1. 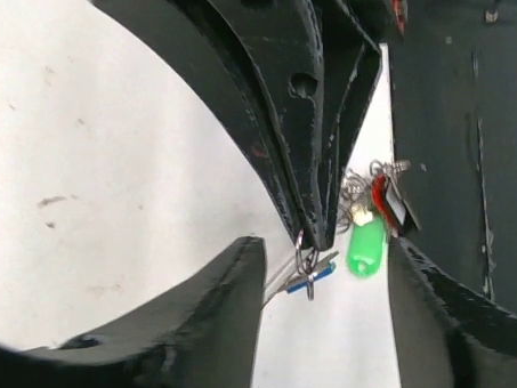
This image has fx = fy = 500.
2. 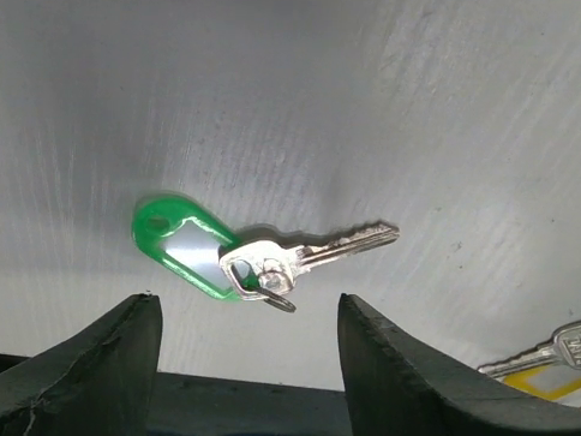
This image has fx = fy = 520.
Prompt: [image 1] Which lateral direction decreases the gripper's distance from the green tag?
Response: right

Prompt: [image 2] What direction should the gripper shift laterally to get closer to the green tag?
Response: left

